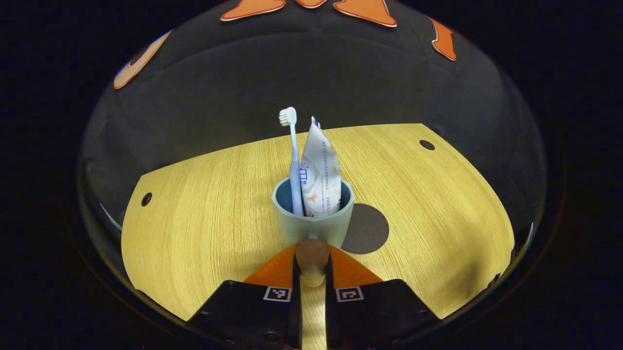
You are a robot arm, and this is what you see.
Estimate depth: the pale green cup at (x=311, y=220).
approximately 12.3 centimeters
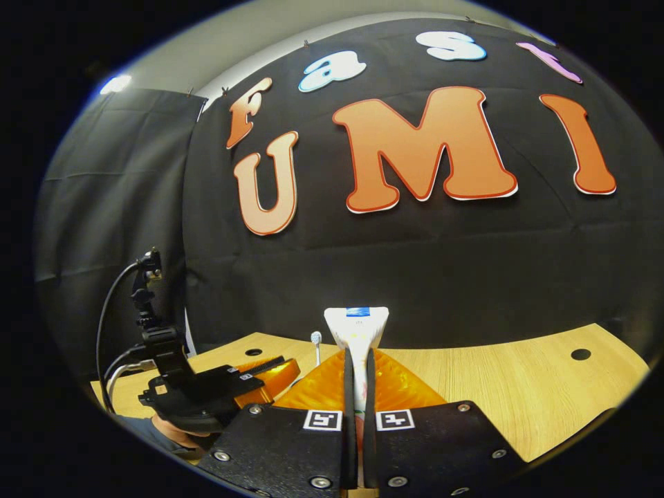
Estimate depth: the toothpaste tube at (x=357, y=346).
approximately 13.4 centimeters
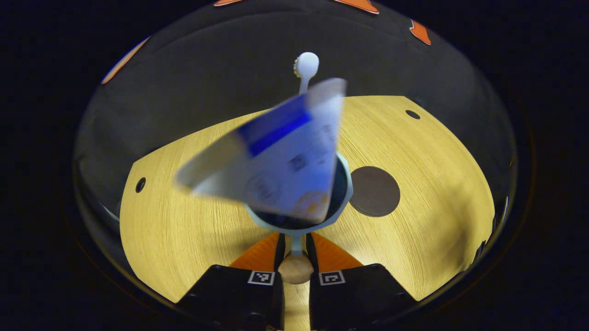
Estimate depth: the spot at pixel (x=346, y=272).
approximately 5.5 centimeters
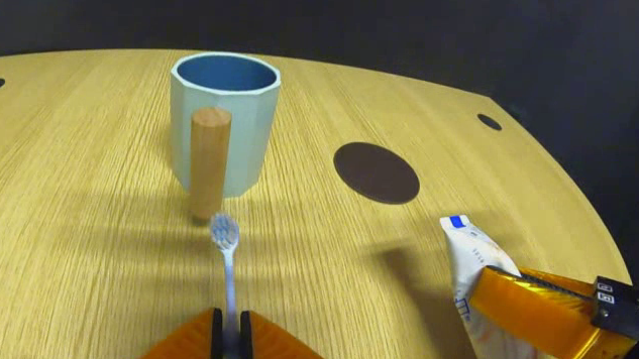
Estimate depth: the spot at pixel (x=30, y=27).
approximately 27.5 centimeters
